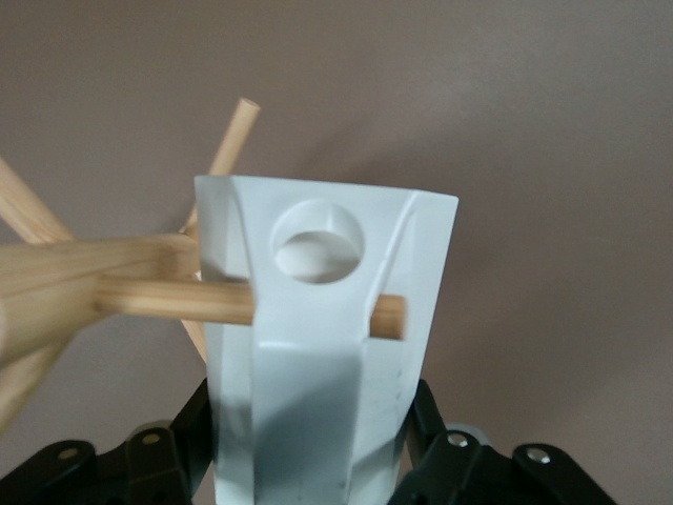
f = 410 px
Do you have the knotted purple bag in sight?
No
